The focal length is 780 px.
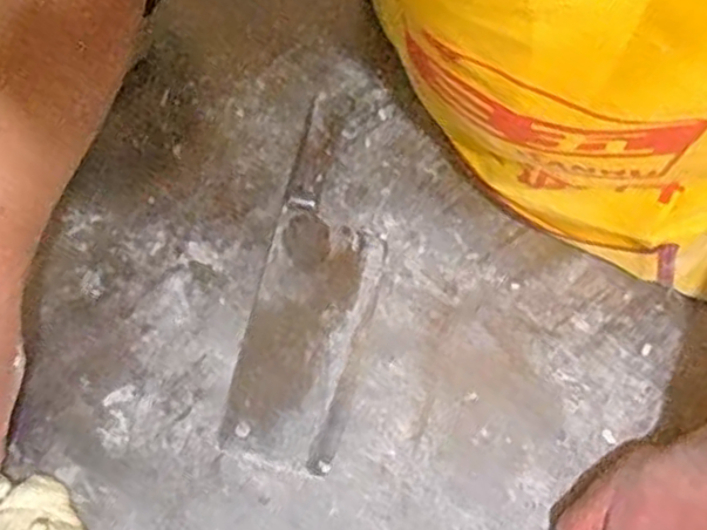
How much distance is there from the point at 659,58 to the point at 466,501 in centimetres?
29.1

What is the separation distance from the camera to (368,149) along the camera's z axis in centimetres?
58.7

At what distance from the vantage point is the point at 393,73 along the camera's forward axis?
24.27 inches

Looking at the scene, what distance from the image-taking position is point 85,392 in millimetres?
502

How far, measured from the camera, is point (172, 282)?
537mm

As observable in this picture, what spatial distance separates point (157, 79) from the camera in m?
0.60

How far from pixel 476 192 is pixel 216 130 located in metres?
0.20

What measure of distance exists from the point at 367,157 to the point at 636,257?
199mm

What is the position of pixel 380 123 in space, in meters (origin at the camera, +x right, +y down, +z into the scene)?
(0.020, -0.107, 0.600)

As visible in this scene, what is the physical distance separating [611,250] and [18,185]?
1.210ft

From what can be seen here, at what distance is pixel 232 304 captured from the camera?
1.734ft

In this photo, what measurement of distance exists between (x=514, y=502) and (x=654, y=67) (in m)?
0.28

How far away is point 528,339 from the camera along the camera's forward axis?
53.9 cm

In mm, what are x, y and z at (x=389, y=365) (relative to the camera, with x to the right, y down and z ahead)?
(24, 67, 520)

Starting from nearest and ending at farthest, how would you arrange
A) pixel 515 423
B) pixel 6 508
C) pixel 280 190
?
pixel 6 508 → pixel 515 423 → pixel 280 190

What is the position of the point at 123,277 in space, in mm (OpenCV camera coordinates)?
(-161, 9, 536)

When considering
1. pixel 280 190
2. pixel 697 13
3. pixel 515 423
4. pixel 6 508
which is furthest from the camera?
pixel 280 190

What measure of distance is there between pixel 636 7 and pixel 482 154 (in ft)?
0.71

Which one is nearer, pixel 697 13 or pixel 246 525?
pixel 697 13

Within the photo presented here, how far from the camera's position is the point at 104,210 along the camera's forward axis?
1.815ft

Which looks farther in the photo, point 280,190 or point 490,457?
point 280,190

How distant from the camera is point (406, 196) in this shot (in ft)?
1.88
